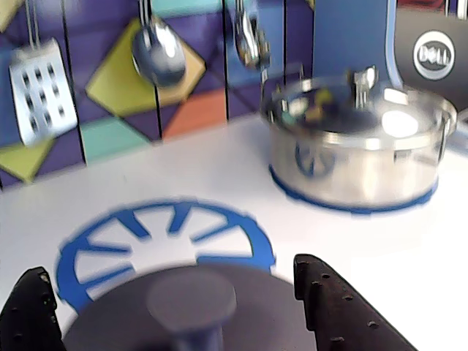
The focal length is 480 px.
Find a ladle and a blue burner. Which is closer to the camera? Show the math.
Ladle: at (158, 55), depth ≈ 27.4 cm
Blue burner: at (110, 241), depth ≈ 22.6 cm
Depths: 22.6 < 27.4
Answer: blue burner
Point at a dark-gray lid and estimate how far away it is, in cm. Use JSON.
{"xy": [255, 311], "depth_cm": 17.5}
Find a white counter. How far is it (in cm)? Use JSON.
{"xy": [219, 168], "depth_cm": 29.9}
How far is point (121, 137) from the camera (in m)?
0.318
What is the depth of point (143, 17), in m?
0.287
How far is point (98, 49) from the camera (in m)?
0.285
